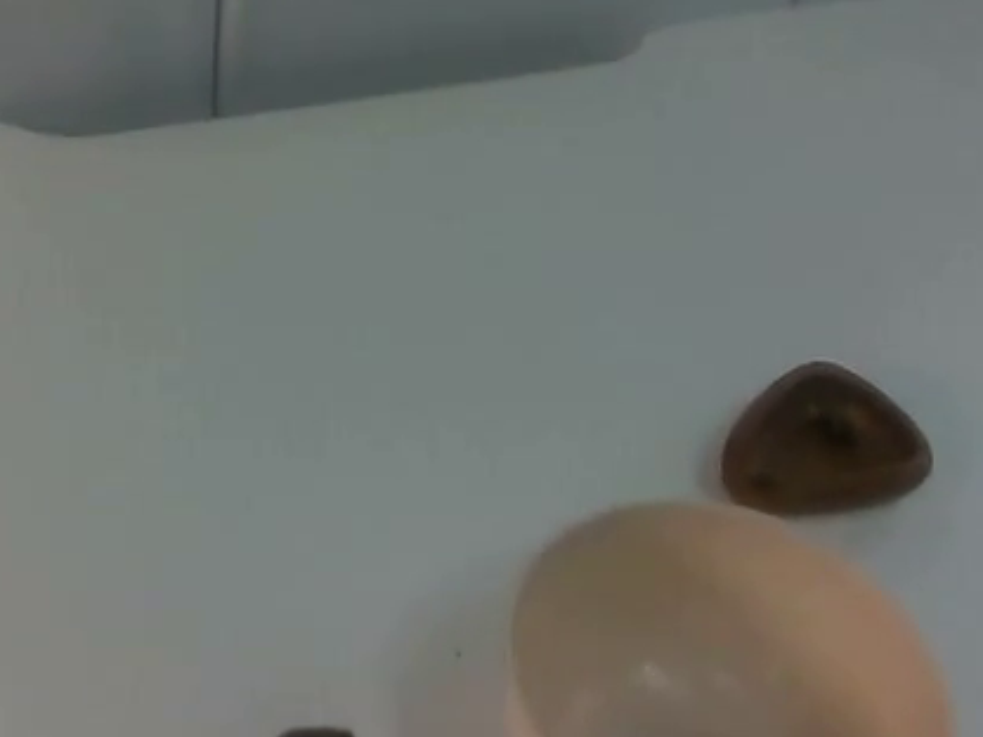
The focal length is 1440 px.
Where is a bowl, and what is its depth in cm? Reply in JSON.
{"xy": [676, 627], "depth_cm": 53.4}
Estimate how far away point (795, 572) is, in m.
0.51
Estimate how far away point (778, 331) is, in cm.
70.6
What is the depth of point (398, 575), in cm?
56.4
